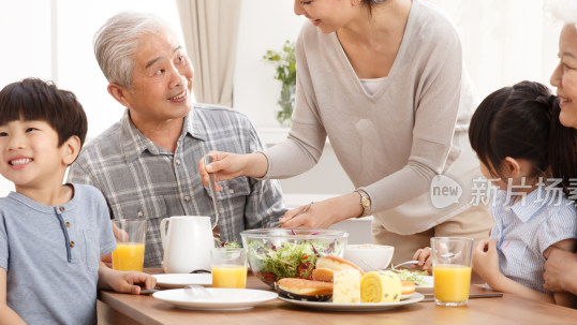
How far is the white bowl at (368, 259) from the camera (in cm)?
433.8
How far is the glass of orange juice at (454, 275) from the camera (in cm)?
408.8
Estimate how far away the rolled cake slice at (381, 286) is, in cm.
400.3
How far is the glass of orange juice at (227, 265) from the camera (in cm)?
421.0
